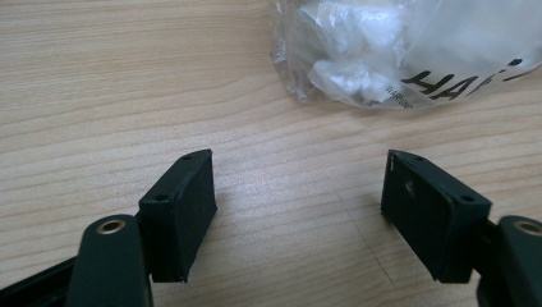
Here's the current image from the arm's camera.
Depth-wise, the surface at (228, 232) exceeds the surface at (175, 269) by 3.5 cm.
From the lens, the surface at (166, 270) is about 6.8 cm away.
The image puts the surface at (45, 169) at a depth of 11.4 cm.
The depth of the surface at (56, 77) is 14.1 cm.
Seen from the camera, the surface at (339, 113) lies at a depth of 12.9 cm.
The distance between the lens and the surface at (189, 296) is 9.1 cm.
